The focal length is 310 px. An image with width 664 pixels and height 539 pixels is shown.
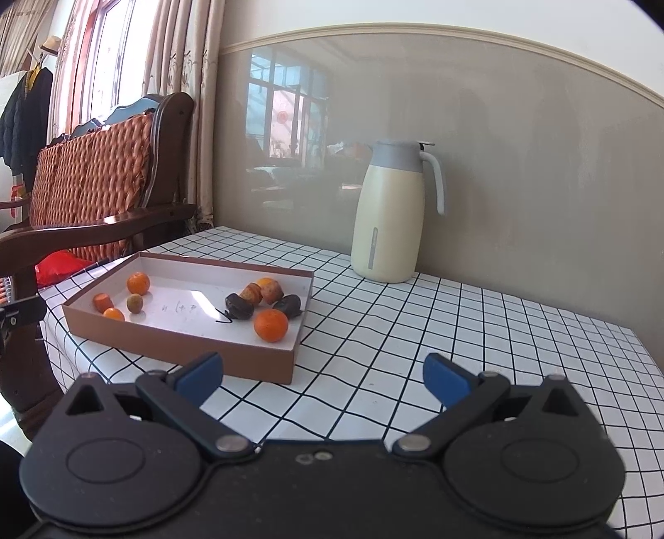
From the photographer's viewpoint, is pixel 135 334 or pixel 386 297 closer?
pixel 135 334

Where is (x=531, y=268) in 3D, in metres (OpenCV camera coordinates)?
(0.450, -0.029, 0.562)

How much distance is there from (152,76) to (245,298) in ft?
2.960

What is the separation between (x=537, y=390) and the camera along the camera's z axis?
71 mm

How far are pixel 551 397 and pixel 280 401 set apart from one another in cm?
26.5

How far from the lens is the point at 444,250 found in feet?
2.110

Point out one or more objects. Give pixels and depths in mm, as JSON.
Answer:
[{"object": "cream thermos jug", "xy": [392, 211], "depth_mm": 535}, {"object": "checked tablecloth", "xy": [477, 331], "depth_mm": 444}, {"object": "shallow brown cardboard box", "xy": [182, 342], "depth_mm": 305}]

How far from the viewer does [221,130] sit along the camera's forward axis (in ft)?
2.634

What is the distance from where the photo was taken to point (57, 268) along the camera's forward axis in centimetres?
71.9

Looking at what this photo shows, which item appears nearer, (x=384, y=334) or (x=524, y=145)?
(x=384, y=334)

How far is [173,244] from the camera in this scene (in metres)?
0.688

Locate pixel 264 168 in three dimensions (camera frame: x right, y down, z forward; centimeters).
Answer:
(-15.7, -30.3, 78.3)

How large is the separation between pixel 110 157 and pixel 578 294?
137.5cm

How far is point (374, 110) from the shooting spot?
2.006ft

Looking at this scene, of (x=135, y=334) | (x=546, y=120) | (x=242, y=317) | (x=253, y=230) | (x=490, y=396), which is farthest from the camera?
(x=253, y=230)

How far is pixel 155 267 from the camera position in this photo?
1.659 ft

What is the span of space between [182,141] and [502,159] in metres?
0.827

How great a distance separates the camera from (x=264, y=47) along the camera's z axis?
658 mm
